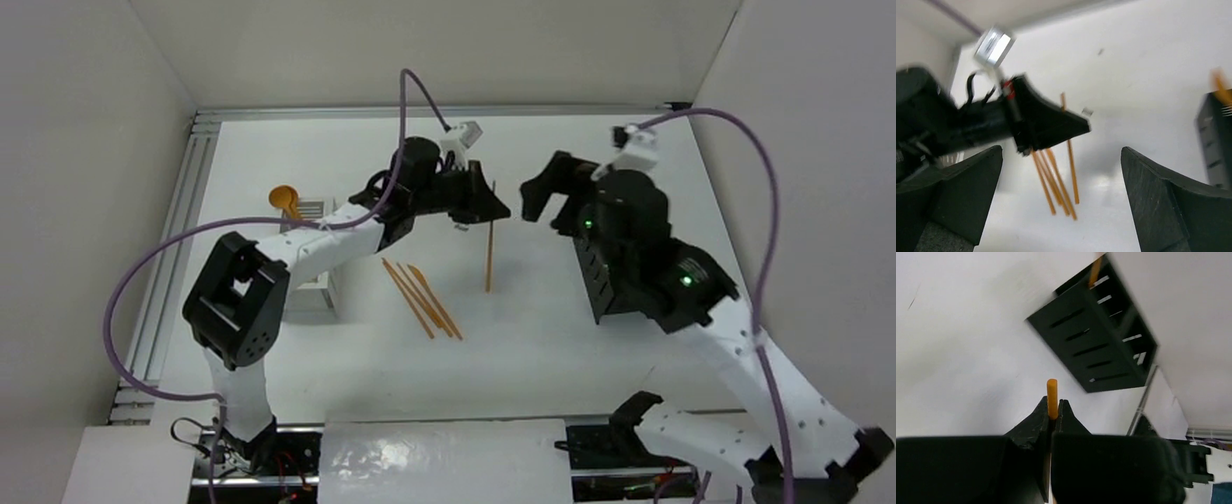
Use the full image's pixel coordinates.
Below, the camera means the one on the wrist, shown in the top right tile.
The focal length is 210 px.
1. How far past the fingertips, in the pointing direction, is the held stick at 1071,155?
The along-axis distance from the fingertips to the held stick at 1071,155 works out to 174 mm.
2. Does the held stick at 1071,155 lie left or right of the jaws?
Aligning the TCP with the held stick at 1071,155 requires a shift to the right.
